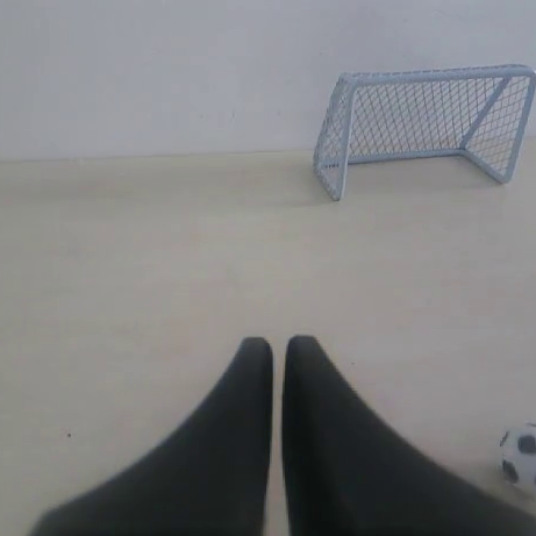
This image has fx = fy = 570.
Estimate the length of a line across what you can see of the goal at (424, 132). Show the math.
Physical size ~ 21.4 cm
Endpoints: (318, 138), (525, 127)
Apparent size = sqrt((525 - 318)**2 + (138 - 127)**2) = 207 px
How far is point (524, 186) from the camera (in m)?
0.63
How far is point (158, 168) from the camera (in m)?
0.64
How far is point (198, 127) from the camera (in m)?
0.66
